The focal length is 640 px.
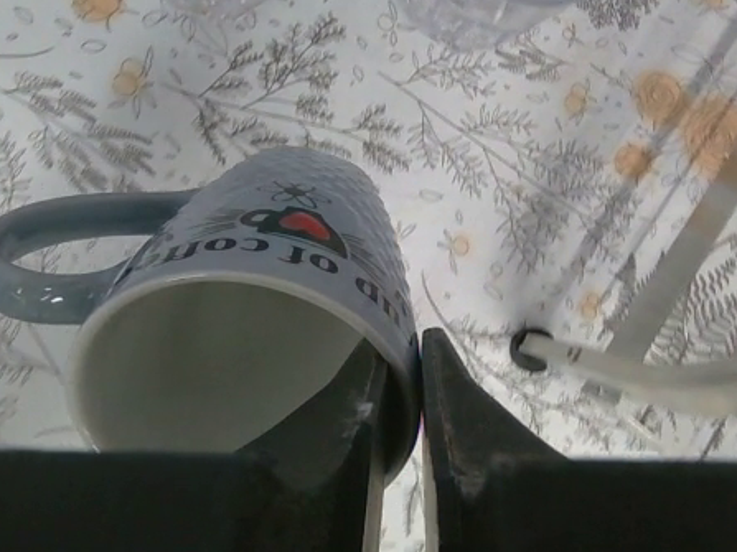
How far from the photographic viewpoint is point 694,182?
338mm

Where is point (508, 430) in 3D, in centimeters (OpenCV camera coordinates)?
(1.9, 2.1, 8.6)

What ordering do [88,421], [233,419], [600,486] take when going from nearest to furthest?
[600,486], [88,421], [233,419]

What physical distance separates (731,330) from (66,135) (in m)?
0.353

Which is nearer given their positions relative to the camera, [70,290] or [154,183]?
[70,290]

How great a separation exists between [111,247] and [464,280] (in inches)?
6.53

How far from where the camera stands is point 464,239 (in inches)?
12.57

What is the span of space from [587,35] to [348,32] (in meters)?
0.127

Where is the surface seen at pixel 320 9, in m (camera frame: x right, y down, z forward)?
(-0.023, -0.128, 0.306)

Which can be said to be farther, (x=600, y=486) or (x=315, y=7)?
(x=315, y=7)

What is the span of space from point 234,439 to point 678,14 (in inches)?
12.91

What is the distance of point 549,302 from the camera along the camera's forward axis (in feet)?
1.072

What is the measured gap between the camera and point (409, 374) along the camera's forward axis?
119mm

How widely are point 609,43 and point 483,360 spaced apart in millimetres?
180

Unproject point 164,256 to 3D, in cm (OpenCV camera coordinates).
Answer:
(-3.7, -0.4, 12.0)

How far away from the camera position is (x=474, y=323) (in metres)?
0.321

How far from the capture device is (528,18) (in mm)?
282

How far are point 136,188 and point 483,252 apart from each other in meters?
0.168

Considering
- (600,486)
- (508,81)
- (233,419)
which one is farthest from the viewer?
(508,81)

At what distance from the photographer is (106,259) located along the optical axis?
0.296m

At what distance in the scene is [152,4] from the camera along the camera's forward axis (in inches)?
11.64

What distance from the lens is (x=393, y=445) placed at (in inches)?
4.75

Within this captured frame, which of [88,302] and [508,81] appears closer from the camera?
[88,302]
